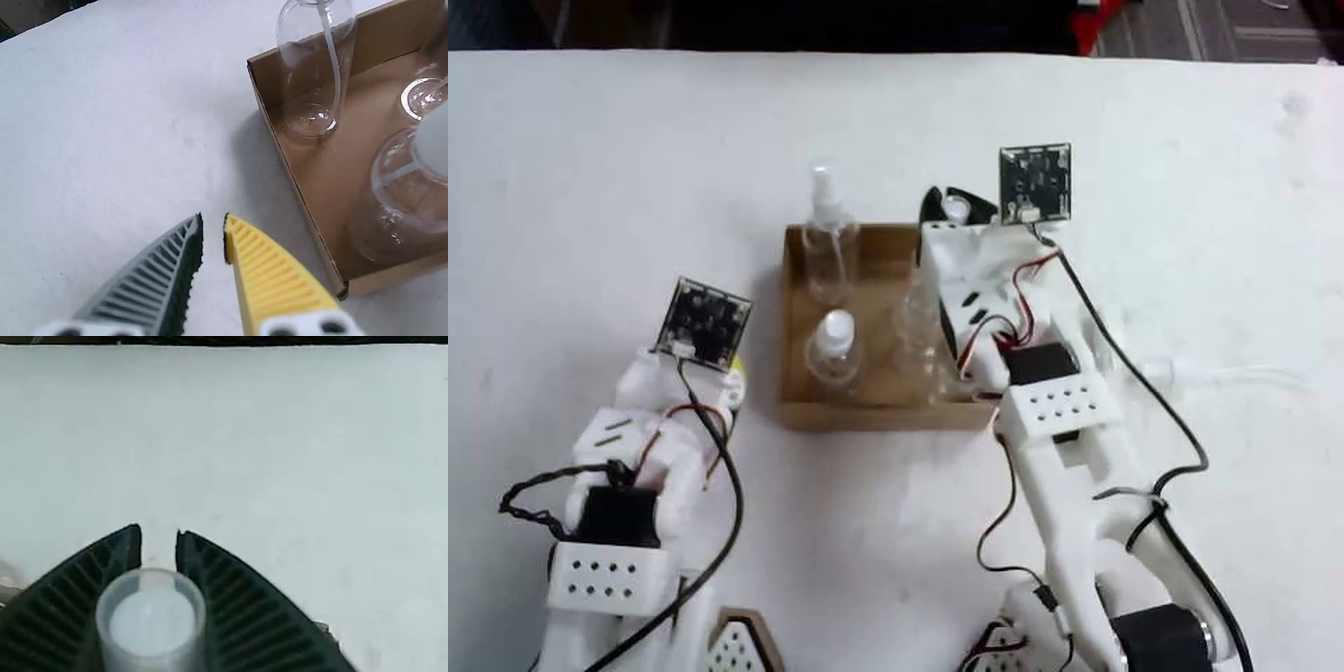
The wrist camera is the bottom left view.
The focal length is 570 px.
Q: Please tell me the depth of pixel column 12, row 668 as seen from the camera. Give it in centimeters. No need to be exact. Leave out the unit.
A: 9
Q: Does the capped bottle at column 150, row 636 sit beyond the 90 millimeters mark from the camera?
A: yes
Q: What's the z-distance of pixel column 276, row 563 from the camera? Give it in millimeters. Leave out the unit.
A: 291
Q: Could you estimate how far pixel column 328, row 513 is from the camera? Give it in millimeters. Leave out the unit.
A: 308
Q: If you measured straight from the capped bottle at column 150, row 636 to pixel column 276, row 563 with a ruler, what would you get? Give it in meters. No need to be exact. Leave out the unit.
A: 0.19
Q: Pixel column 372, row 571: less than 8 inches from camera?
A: no
